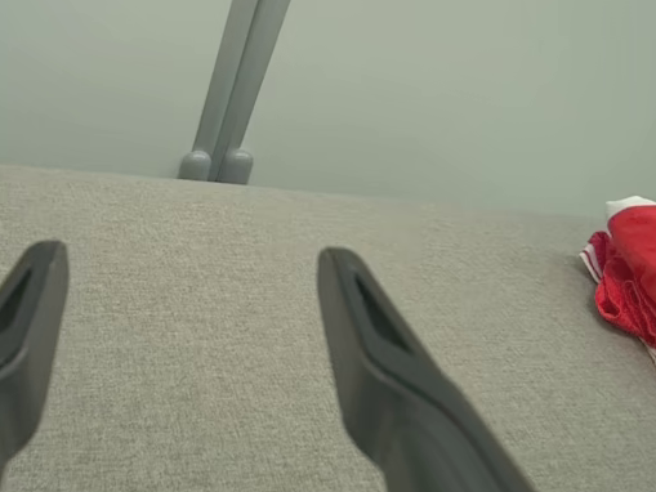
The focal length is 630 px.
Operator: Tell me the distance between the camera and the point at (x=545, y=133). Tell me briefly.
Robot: The camera is 91 cm from the point at (x=545, y=133).
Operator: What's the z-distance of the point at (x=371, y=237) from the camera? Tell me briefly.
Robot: Around 45 cm.
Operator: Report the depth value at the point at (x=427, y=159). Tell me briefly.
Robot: Close to 86 cm.
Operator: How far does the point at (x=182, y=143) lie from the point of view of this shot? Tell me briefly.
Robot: 72 cm, roughly.
